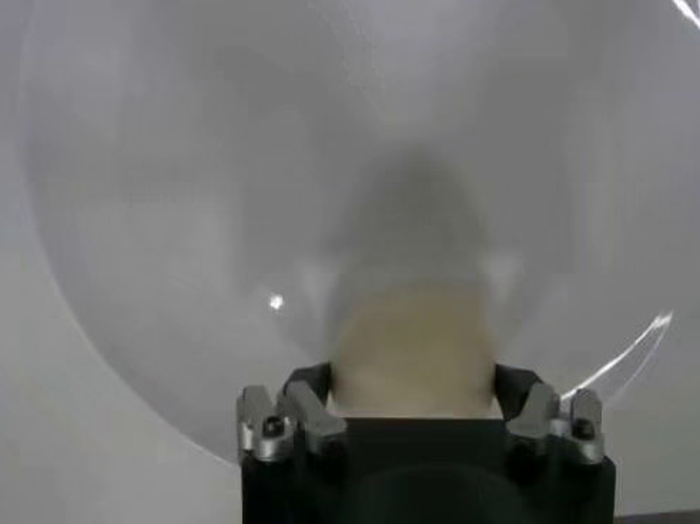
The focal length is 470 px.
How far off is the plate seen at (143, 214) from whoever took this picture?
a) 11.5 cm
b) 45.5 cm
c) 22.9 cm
c
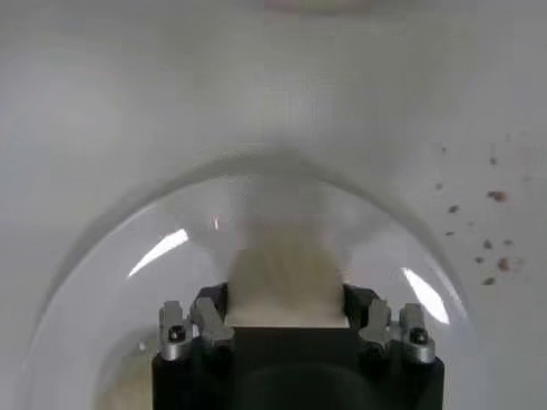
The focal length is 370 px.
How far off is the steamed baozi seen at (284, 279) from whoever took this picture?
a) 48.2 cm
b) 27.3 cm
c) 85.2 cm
b
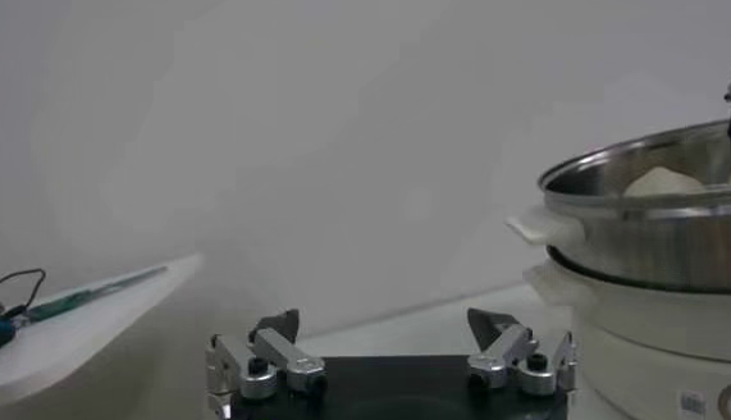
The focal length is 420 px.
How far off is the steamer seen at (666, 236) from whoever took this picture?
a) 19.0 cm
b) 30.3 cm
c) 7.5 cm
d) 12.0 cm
b
